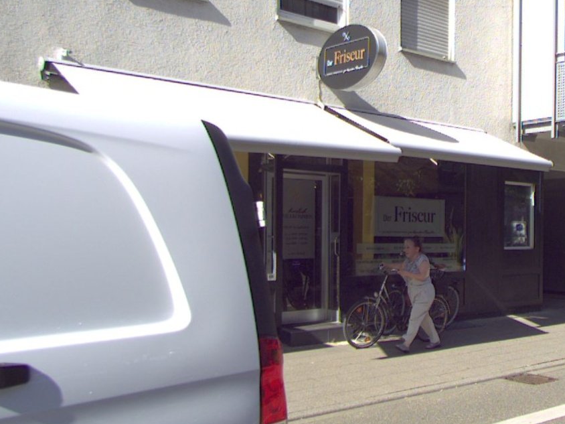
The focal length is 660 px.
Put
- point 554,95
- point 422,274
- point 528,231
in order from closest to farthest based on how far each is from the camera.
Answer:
point 422,274 → point 554,95 → point 528,231

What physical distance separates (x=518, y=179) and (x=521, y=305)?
222 centimetres

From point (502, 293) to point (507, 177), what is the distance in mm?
2026

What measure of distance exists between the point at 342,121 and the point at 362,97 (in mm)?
1792

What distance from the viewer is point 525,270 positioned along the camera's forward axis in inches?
463

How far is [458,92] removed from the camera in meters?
10.9

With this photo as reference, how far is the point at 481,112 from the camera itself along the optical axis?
1122cm

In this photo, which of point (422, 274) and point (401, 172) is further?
point (401, 172)

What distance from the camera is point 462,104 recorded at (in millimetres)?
10950

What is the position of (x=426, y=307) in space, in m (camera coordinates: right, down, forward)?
(1.93, 1.20, 8.51)

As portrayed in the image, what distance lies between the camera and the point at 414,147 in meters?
8.26

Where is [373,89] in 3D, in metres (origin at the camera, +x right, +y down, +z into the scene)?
(1.44, -1.76, 9.90)

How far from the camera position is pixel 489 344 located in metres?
8.85

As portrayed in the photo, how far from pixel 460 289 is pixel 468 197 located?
1.80m

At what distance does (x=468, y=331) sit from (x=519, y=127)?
3913 mm

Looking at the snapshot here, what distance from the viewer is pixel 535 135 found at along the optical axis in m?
11.7

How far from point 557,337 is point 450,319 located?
1.84m

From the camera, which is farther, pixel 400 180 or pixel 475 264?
pixel 400 180

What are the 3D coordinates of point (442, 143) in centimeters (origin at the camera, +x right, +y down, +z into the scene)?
(217, -88, 860)

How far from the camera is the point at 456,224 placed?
36.2 ft

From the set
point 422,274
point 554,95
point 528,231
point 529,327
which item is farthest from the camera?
point 528,231

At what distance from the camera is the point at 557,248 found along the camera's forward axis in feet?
50.7

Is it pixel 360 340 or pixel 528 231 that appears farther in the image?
pixel 528 231
